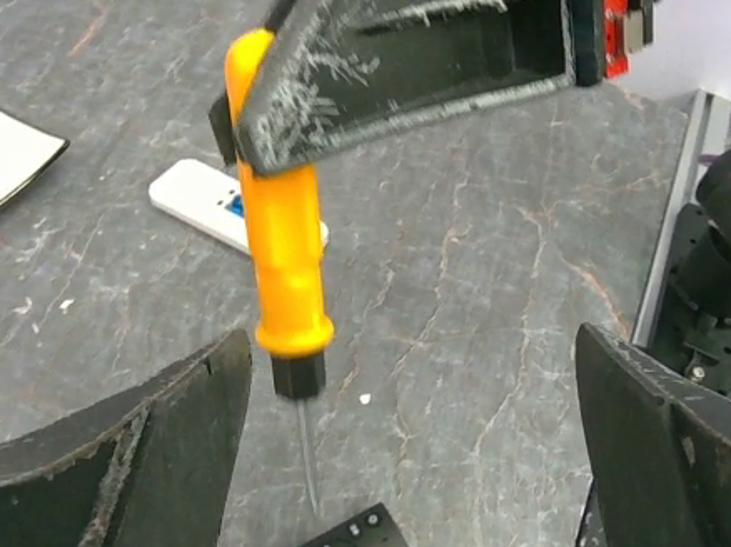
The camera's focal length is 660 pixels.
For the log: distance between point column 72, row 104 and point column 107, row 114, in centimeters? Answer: Roughly 3.1 cm.
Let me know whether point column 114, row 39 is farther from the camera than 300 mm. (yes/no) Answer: yes
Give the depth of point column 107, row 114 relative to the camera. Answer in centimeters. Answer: I'd estimate 55.6 cm.
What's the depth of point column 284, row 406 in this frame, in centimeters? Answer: Around 41.0 cm.
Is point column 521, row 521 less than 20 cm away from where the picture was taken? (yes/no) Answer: no
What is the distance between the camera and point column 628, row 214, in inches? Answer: It's roughly 21.8 in from the lens.
